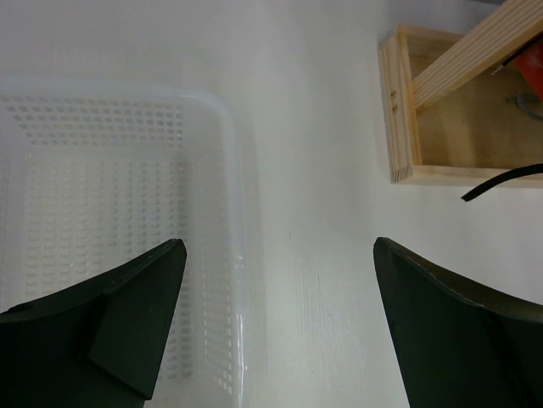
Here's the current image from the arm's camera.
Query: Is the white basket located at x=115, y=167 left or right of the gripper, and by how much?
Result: Maybe 19.7cm to the left.
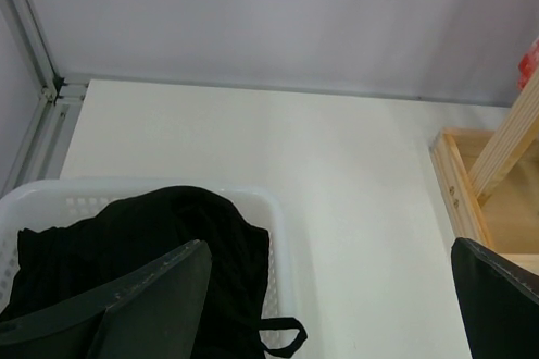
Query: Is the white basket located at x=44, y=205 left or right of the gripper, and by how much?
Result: Maybe 27.6cm to the left.
